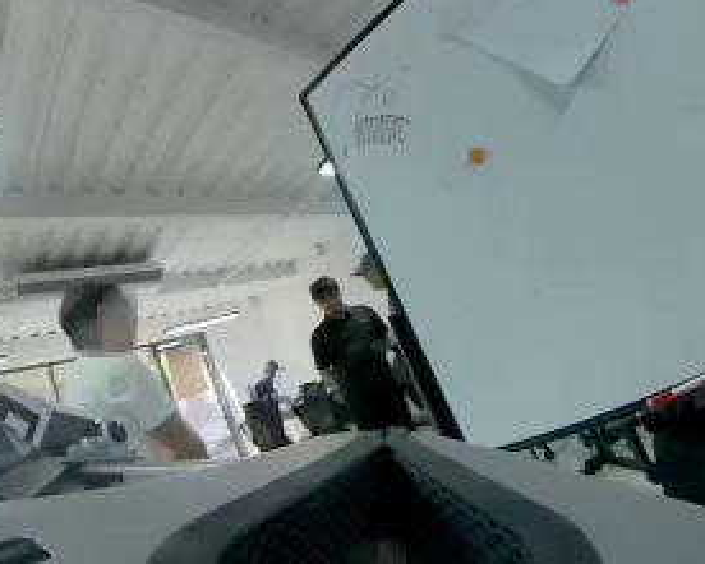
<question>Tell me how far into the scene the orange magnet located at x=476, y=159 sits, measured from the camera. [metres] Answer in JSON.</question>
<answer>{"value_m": 0.644}</answer>
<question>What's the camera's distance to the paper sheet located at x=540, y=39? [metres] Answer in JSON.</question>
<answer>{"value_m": 0.534}</answer>
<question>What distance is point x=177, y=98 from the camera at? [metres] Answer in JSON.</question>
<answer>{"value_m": 2.259}</answer>
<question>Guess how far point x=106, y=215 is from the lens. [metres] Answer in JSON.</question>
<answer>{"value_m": 2.887}</answer>
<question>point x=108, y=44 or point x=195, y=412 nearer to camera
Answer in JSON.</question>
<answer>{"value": "point x=108, y=44"}</answer>
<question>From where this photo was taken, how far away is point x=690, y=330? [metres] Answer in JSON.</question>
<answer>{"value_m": 0.459}</answer>
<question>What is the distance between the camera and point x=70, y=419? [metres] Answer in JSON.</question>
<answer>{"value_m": 0.247}</answer>
